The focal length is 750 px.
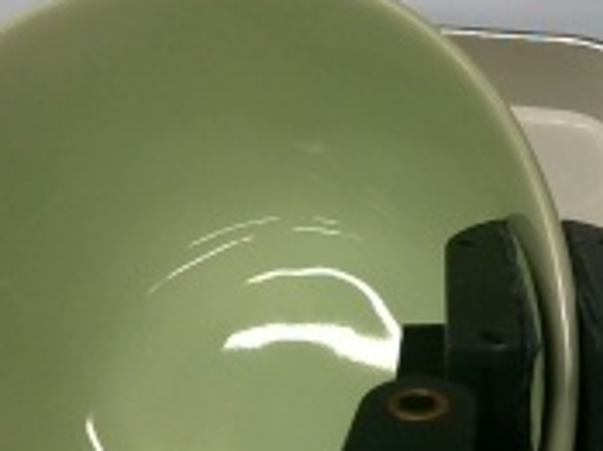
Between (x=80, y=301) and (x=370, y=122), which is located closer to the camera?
(x=370, y=122)

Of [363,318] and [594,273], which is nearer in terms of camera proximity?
[594,273]

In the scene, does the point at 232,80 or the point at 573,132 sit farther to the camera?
the point at 573,132

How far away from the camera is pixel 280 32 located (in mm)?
103

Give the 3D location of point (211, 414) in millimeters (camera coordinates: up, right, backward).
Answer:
(-34, -15, -142)

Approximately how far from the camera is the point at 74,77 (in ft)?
0.366

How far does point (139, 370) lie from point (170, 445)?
0.015 m

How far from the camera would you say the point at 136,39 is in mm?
108

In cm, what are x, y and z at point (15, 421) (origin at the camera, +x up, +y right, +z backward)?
(-3.1, -4.4, -13.0)

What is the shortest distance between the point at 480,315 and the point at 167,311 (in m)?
0.084

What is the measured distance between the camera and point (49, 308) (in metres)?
0.136

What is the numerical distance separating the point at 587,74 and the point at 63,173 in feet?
0.343

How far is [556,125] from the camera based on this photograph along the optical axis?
16.4cm

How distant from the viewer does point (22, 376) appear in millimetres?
132

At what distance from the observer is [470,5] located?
0.190 metres

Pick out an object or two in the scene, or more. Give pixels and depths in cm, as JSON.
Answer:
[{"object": "pale green bowl", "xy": [149, 325], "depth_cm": 14.7}, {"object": "small cream dish", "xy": [601, 149], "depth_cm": 15.8}]

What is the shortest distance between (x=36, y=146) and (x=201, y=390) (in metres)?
0.053

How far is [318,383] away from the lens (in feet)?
0.449
